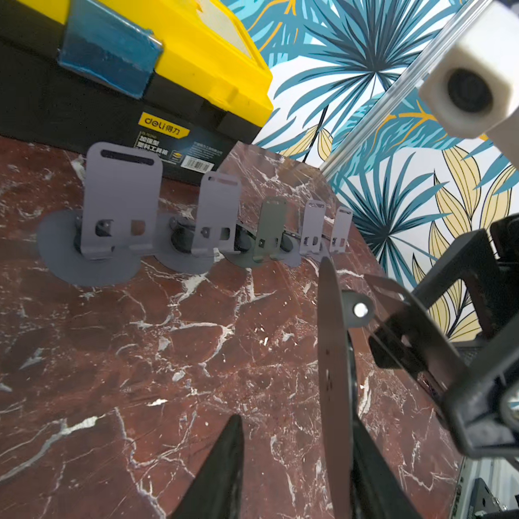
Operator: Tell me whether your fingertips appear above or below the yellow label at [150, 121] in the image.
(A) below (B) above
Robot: A
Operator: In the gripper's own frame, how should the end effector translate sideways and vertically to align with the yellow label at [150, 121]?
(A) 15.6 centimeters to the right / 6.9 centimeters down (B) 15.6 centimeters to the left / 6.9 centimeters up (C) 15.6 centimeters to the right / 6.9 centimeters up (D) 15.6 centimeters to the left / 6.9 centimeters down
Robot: B
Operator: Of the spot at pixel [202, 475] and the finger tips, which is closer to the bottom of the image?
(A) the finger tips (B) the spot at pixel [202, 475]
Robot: B
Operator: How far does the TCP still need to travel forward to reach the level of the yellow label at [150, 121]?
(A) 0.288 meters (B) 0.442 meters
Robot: A
